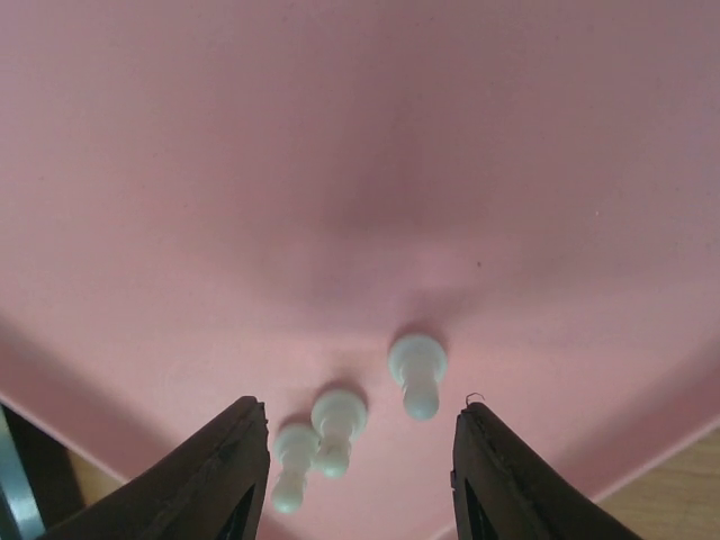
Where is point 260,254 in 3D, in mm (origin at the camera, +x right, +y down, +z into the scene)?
(-26, -4, 115)

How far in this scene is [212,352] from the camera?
12.5cm

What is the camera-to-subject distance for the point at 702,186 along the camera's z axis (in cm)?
10.2

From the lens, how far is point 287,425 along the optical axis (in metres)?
0.132

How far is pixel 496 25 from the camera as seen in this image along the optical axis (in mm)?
94

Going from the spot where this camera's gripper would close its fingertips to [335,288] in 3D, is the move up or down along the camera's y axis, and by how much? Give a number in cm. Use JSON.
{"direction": "up", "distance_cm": 2.9}

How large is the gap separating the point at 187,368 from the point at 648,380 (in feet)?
0.424

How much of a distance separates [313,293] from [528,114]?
68 millimetres

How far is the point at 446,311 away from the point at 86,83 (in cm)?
10.4

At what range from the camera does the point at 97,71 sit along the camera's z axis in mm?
102

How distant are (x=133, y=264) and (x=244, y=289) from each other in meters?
0.031

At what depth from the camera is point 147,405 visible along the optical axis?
132 millimetres

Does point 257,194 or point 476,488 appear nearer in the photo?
point 476,488

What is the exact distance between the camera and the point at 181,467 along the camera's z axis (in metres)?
0.063

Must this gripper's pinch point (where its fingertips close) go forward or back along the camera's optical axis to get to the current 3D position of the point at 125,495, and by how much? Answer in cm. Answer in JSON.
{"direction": "back", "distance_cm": 4.0}

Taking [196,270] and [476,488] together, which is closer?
[476,488]

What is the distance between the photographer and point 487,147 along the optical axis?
10.3cm

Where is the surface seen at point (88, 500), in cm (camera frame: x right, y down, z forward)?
(-9.4, 7.9, 15.0)

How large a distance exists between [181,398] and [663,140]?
14.4 centimetres

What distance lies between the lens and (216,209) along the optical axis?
0.111 metres

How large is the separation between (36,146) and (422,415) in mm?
115

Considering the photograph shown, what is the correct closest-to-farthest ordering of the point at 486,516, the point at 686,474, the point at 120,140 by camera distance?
the point at 486,516 → the point at 120,140 → the point at 686,474

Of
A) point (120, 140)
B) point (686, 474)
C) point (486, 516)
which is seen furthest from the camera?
point (686, 474)

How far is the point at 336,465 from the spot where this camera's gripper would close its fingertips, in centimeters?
2.1

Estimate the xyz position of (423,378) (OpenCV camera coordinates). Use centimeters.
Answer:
(1.6, 2.7, 11.0)

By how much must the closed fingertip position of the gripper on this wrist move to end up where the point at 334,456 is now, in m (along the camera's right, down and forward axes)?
(-0.008, 0.013, 0.014)

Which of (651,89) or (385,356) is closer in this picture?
(651,89)
